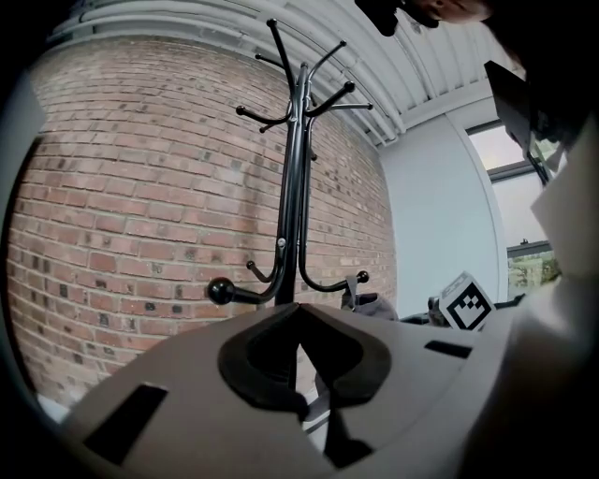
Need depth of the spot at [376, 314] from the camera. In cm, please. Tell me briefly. From the viewpoint of this photo, the spot at [376, 314] is 20.1 centimetres away.
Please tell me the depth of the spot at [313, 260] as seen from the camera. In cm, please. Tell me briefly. The spot at [313, 260] has a depth from the camera of 66.1 centimetres.
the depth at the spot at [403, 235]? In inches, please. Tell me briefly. The estimated depth of the spot at [403, 235] from the camera is 54.1 inches.
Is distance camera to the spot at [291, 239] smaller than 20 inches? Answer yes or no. Yes.
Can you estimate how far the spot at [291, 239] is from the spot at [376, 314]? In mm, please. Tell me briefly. As the crow flies, the spot at [376, 314] to the spot at [291, 239] is 188 millimetres.
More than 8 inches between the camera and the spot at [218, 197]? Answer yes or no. Yes.
